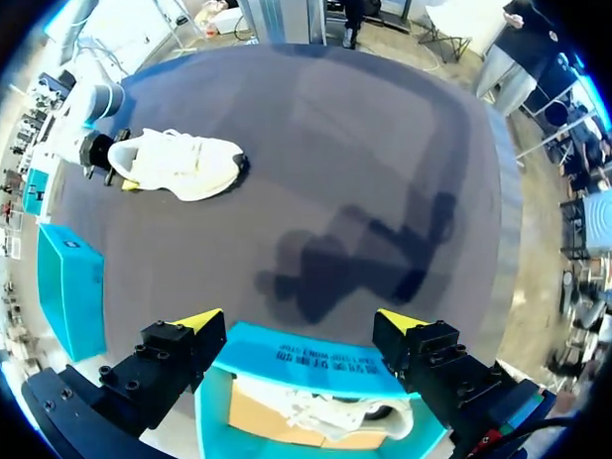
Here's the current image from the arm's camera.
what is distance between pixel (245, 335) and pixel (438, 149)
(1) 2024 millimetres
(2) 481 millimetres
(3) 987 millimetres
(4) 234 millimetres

(2)

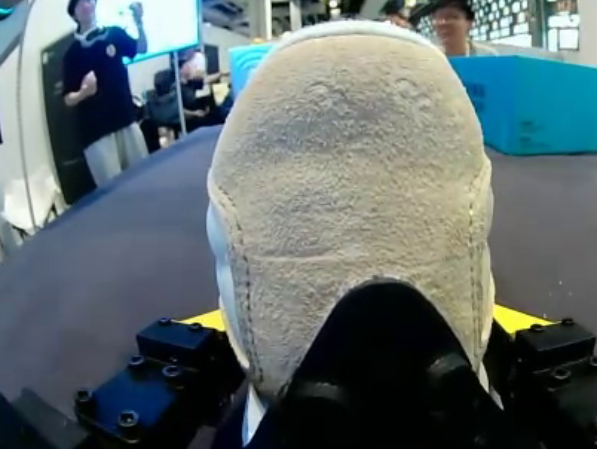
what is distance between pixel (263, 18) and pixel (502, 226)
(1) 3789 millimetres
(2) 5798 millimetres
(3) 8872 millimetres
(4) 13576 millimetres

(2)

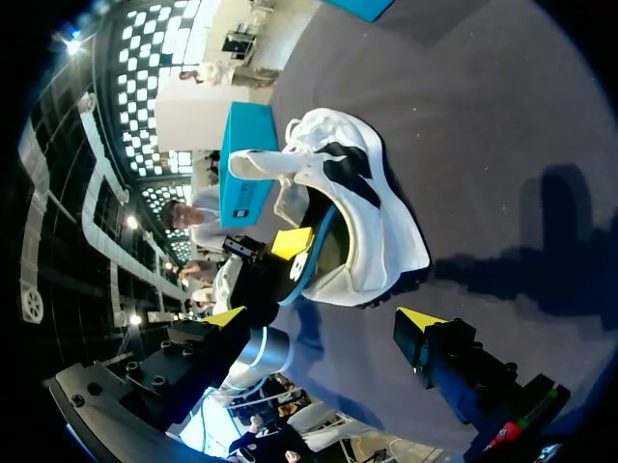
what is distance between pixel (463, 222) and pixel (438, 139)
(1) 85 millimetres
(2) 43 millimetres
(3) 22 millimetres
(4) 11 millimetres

(1)

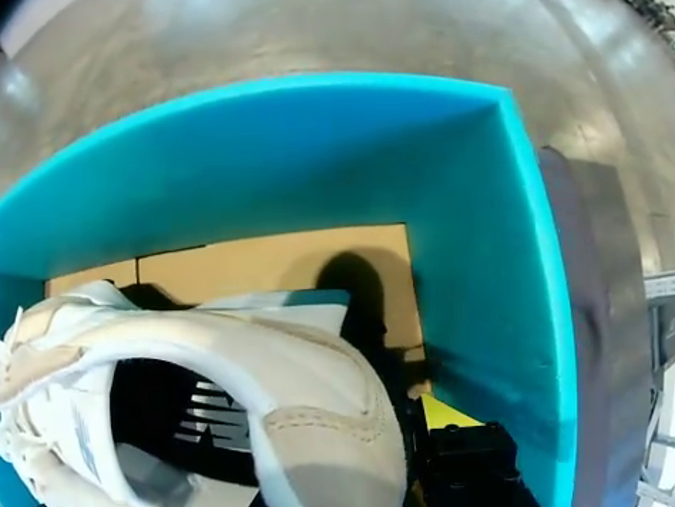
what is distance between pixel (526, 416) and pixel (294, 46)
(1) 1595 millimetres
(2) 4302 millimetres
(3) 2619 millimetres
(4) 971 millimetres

(1)

